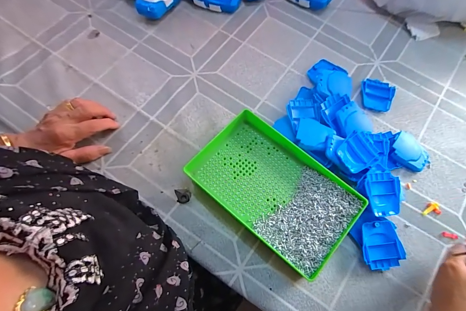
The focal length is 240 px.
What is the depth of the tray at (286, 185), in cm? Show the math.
Endpoints: (215, 136), (340, 243)
Real size ~ 25.3 cm
Size in pixels = sqrt((340 - 215)**2 + (243 - 136)**2) = 165 px
Depth = focal length * real size / size in pixels = 240 * 25.3 / 165 = 36.8 cm
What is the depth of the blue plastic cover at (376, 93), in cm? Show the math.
Endpoints: (360, 92), (395, 92)
Real size ~ 6.5 cm
Size in pixels = 395 - 360 = 35 px
Depth = focal length * real size / size in pixels = 240 * 6.5 / 35 = 44.6 cm
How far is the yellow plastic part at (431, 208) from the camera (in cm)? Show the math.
Endpoints: (421, 212), (441, 212)
Real size ~ 3.2 cm
Size in pixels = 441 - 421 = 20 px
Depth = focal length * real size / size in pixels = 240 * 3.2 / 20 = 38.4 cm
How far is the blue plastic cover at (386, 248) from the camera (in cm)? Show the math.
Endpoints: (383, 219), (383, 271)
Real size ~ 7.8 cm
Size in pixels = 271 - 219 = 52 px
Depth = focal length * real size / size in pixels = 240 * 7.8 / 52 = 36.0 cm
